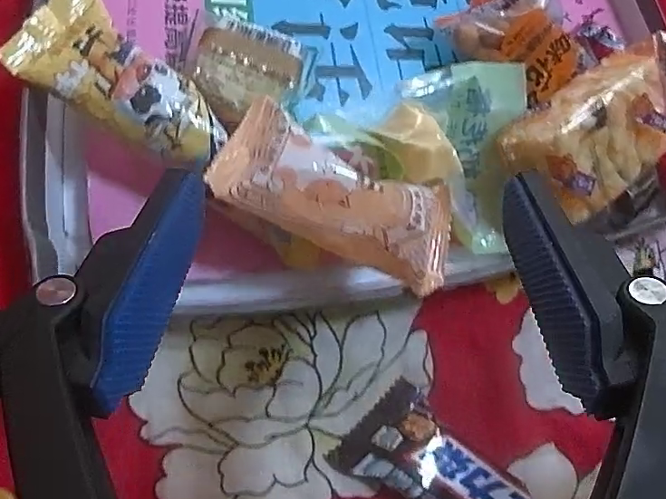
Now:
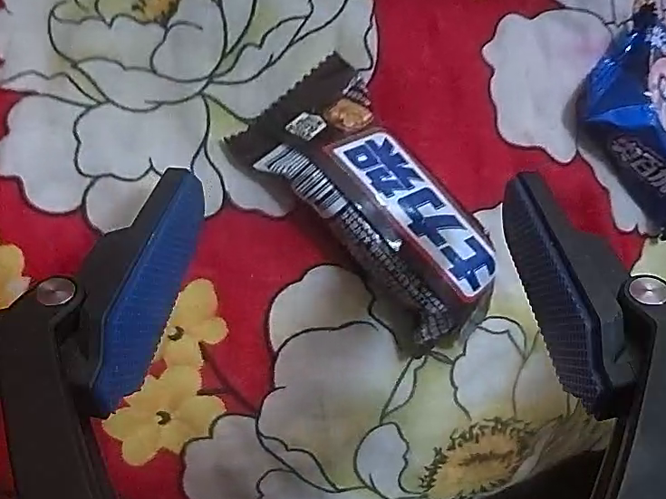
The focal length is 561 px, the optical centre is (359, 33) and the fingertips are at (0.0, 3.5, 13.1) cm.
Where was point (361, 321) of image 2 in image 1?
out of view
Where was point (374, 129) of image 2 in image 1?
[438, 434]
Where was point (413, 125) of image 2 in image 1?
[465, 423]
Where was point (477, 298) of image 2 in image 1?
out of view
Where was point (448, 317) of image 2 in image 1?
out of view
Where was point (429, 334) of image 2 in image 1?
out of view
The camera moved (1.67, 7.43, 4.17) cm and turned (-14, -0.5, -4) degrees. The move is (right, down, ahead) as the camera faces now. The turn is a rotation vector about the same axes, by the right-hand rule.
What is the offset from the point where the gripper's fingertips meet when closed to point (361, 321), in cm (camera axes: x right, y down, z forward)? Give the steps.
In image 1: out of view, so can't triangulate
Depth by eye: about 13.5 cm
Right of the camera: about 0.1 cm
Down from the camera: about 7.6 cm
Offset = (right, down, depth) - fingertips = (0.1, 7.6, 13.5) - (0.0, 3.5, 13.1) = (0.1, 4.1, 0.4) cm
Would the fingertips close on that exact spot? no
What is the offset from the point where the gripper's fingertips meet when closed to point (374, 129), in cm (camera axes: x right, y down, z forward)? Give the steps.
In image 1: (438, 434)
Lens distortion: too large to triangulate
Depth by eye: about 14.4 cm
Right of the camera = (x - centre x) * depth / focal length = (374 - 359) * 14.4 / 561 = 0.4 cm
Down from the camera = (y - centre y) * depth / focal length = (129 - 33) * 14.4 / 561 = 2.5 cm
Offset = (right, down, depth) - fingertips = (0.4, 2.5, 14.4) - (0.0, 3.5, 13.1) = (0.4, -1.0, 1.3) cm
Would the fingertips close on that exact spot? no
